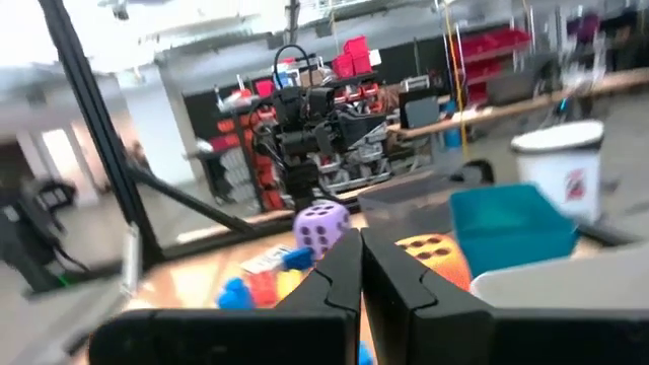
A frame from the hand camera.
1. The purple die at (320, 224): left or right of the hand?
Left.
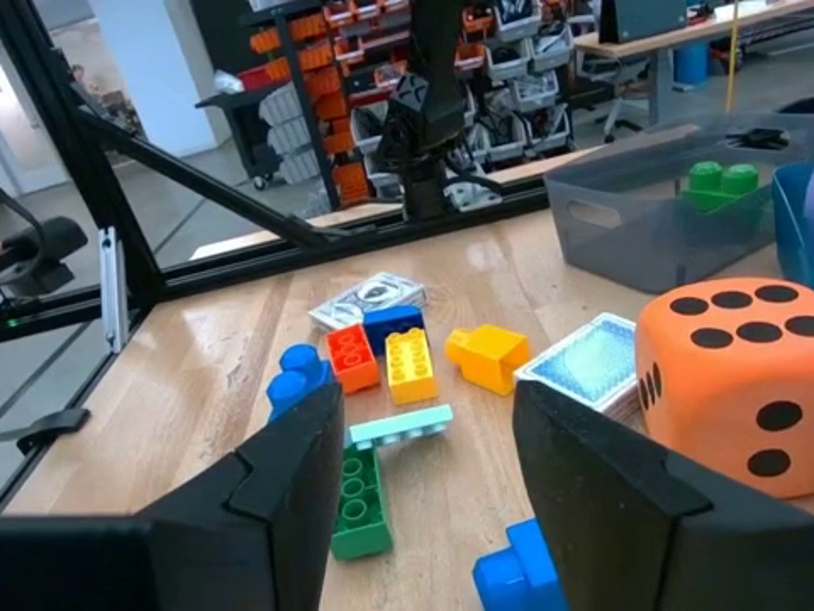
2. The big orange spotted die at (753, 358): left or right of the hand?
Right.
